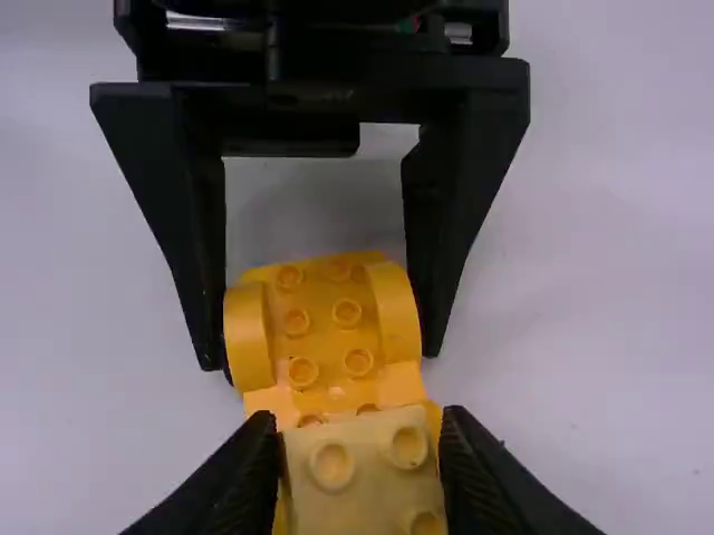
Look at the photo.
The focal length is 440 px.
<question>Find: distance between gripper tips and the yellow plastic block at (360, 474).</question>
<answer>0.010 m</answer>
